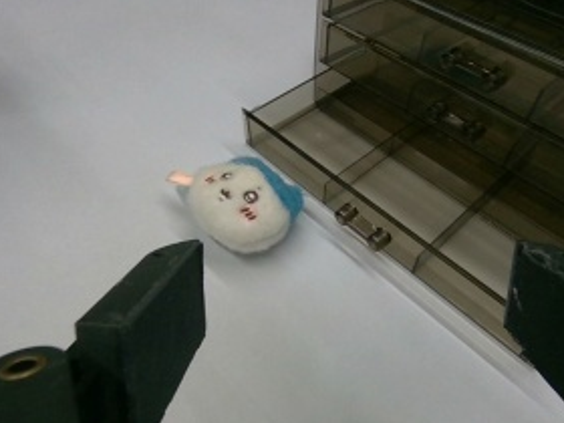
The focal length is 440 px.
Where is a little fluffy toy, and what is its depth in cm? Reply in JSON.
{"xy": [244, 204], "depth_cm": 23.3}
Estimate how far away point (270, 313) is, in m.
0.231
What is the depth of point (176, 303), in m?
0.083
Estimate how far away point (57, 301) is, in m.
0.230
